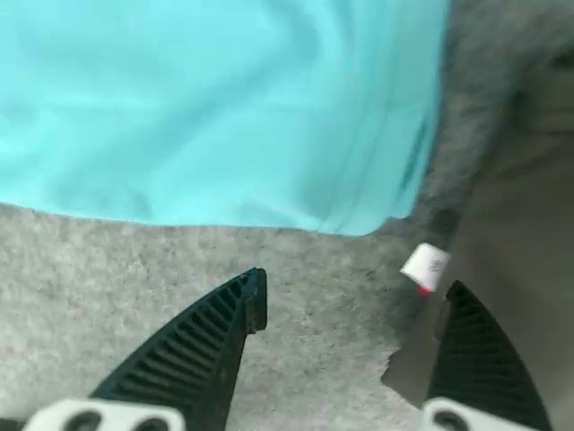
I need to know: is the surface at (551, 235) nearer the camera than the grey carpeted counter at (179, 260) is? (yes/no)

Yes

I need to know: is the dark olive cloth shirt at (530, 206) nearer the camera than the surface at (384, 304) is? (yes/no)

Yes

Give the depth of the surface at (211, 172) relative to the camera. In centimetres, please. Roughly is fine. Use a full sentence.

The surface at (211, 172) sits 15 centimetres from the camera.

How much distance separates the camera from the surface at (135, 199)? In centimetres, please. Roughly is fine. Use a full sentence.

Looking through the camera, the surface at (135, 199) is about 16 centimetres away.

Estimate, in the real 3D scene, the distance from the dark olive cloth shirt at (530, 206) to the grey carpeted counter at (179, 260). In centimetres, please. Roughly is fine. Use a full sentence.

Between the dark olive cloth shirt at (530, 206) and the grey carpeted counter at (179, 260), the distance is 14 centimetres.

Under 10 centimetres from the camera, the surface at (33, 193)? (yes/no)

No

